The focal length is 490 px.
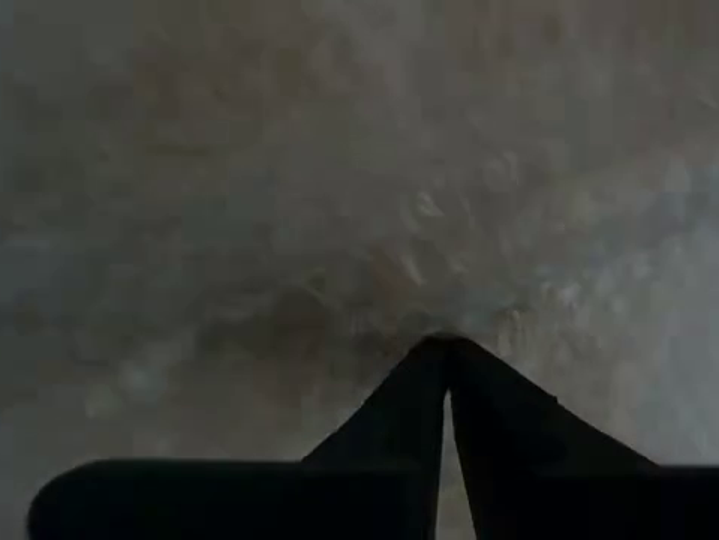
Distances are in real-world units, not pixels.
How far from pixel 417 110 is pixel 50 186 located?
0.057m

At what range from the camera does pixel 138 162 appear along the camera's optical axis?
0.074 meters

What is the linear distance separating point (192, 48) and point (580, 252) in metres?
0.080

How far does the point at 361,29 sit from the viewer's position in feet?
0.249

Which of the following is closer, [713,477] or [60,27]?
[713,477]

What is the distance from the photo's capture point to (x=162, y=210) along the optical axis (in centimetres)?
7.7

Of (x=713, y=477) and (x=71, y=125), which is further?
(x=71, y=125)

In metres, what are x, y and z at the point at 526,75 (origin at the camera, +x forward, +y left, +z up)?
(0.084, -0.030, 0.034)

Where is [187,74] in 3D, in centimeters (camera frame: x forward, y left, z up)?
(7.2, 2.5, 2.8)

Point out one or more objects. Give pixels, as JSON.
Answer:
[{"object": "bubble wrap", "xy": [412, 195]}]

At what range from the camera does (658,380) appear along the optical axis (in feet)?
0.362

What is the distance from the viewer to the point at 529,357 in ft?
0.341

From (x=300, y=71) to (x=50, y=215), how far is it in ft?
0.140

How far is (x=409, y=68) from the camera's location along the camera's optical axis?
0.079m

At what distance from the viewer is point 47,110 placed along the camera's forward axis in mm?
71

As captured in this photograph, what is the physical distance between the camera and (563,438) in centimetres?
5.9

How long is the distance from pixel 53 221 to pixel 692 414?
0.472ft

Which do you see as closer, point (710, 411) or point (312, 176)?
point (312, 176)
